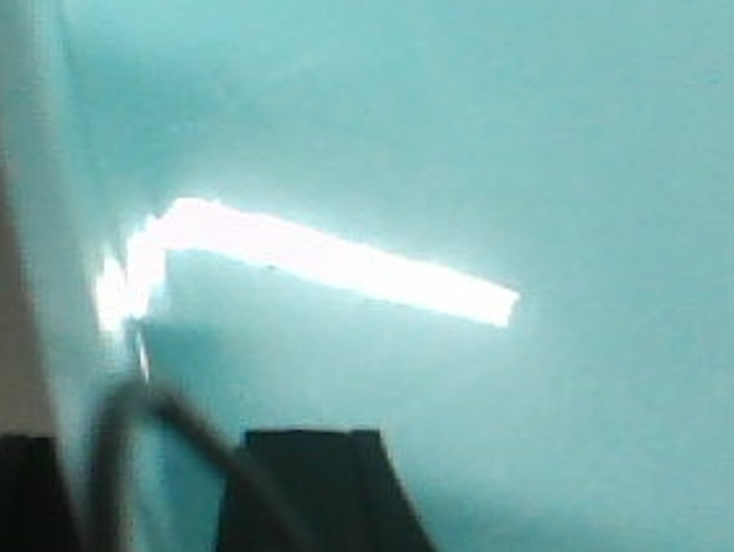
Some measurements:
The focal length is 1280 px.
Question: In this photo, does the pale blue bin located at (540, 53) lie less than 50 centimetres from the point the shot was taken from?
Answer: Yep.

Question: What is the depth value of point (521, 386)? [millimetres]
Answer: 187 millimetres.

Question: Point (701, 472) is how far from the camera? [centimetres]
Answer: 18.6 centimetres.

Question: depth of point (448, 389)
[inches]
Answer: 7.3 inches.

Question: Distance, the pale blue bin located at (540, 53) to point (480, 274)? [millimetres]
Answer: 37 millimetres.

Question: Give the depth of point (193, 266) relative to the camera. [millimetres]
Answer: 188 millimetres.

